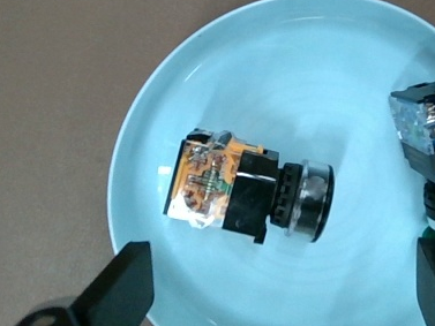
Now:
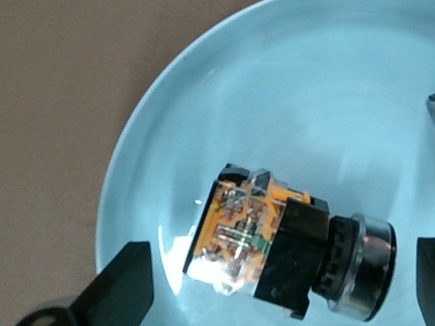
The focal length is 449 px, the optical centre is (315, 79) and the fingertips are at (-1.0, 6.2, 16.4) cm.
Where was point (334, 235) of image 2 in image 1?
[283, 177]
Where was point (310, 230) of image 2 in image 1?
[263, 174]
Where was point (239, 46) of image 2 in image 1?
[240, 33]
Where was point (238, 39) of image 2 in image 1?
[239, 28]
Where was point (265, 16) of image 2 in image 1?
[267, 11]
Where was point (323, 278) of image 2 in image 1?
[276, 210]
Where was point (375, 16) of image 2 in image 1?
[356, 22]
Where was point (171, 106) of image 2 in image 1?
[178, 76]
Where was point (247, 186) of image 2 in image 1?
[211, 143]
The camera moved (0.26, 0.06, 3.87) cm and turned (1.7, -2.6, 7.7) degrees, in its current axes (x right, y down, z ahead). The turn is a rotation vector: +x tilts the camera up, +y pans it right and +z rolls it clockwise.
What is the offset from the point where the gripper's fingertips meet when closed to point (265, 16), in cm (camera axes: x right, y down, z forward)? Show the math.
Same point in image 1: (267, 11)
Lens distortion: small
Corrected for the turn = (267, 11) rotated by (-1.7, 2.6, -7.7) degrees = (280, 30)
Shift in x = 280 - 265 = 15 px
Pixels from centre = 280 - 315 = -35 px
Depth = (focal length · move right - pixels from centre · move ahead) / shift = (449 · 0.26 - (-35) · 3.87) / 15 = (116.74 - (-135.45)) / 15 = 252.19 / 15 = 16.8 cm
Right of the camera = (x - centre x) · depth / focal length = (265 - 315) · 16.8 / 449 = -1.9 cm
Down from the camera = (y - centre y) · depth / focal length = (16 - 79) · 16.8 / 449 = -2.4 cm
Offset = (right, down, depth) - fingertips = (-1.9, -2.4, 16.8) - (-1.0, 6.2, 16.4) = (-0.9, -8.6, 0.4) cm
If I closed now, would that point be between the fingertips? no
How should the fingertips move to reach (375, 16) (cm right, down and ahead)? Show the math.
Same point in image 1: (356, 22)
Lens distortion: small
Corrected for the turn = (356, 22) rotated by (-1.7, 2.6, -7.7) degrees = (369, 29)
Shift in y = 29 - 16 = 13 px
Pixels from centre = 29 - 79 = -50 px
Depth = (focal length · move down - pixels from centre · move ahead) / shift = (449 · 0.06 - (-50) · 3.87) / 13 = (26.94 - (-193.5)) / 13 = 220.44 / 13 = 17.0 cm
Right of the camera = (x - centre x) · depth / focal length = (375 - 315) · 17.0 / 449 = 2.3 cm
Down from the camera = (y - centre y) · depth / focal length = (16 - 79) · 17.0 / 449 = -2.4 cm
Offset = (right, down, depth) - fingertips = (2.3, -2.4, 17.0) - (-1.0, 6.2, 16.4) = (3.3, -8.6, 0.6) cm
If I closed now, would that point be between the fingertips? no
